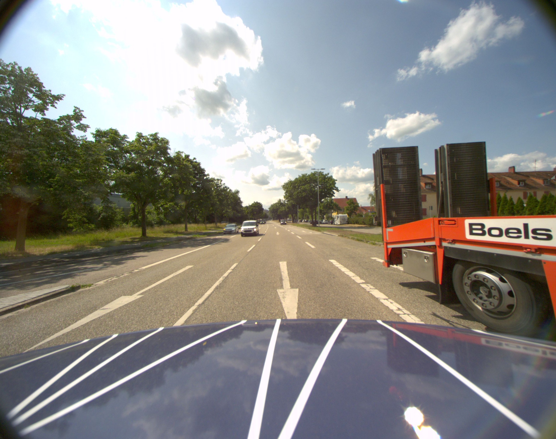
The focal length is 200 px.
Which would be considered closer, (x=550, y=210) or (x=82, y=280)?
(x=82, y=280)

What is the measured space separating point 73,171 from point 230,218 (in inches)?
2569

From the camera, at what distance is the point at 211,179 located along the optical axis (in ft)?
104

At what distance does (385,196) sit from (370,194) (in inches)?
2331

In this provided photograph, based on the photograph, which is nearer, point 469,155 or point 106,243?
point 469,155

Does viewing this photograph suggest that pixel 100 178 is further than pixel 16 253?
Yes

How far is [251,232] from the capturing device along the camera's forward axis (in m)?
21.3

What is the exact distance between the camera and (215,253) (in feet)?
36.6

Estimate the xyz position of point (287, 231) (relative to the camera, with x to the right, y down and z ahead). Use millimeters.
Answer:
(1133, 1446, 27964)

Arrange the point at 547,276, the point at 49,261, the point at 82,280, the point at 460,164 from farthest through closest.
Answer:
the point at 49,261 > the point at 82,280 > the point at 460,164 > the point at 547,276

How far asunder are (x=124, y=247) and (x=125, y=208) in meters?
38.3

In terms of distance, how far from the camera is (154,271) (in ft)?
23.7

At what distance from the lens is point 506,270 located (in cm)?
211

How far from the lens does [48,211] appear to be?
78.8 ft

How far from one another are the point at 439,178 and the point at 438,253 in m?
2.77

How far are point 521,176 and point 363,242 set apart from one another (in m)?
53.8

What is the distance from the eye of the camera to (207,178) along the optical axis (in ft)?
107

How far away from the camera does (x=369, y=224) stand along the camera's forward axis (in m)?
37.8

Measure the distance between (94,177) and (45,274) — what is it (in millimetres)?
9147

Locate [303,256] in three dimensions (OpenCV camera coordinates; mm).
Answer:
(1121, 1611, 8992)

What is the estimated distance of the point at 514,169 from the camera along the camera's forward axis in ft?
135

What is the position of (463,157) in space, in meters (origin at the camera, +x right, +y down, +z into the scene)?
(4.13, -1.44, 4.39)

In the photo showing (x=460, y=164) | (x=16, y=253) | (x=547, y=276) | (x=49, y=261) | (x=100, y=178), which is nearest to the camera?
(x=547, y=276)
